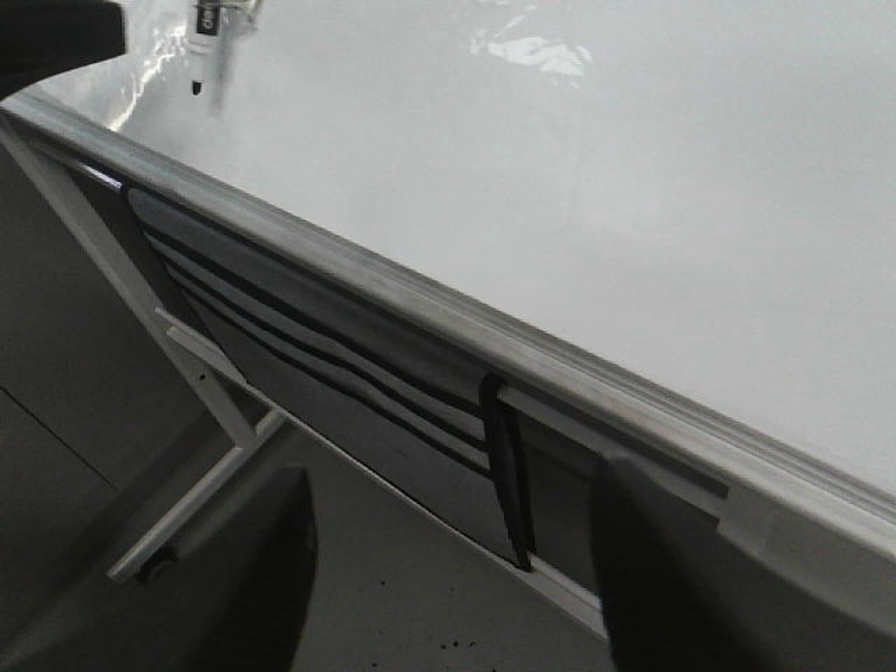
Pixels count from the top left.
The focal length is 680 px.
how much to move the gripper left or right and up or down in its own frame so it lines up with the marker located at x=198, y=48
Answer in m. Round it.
The in-plane displacement from the gripper axis to the marker located at x=198, y=48 amounts to 0.13 m to the left and 0.08 m up.
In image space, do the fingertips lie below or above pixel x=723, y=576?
The fingertips appear above pixel x=723, y=576 in the frame.
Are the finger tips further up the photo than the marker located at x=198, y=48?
No.
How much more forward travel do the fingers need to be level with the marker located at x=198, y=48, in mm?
295 mm in the pointing direction.
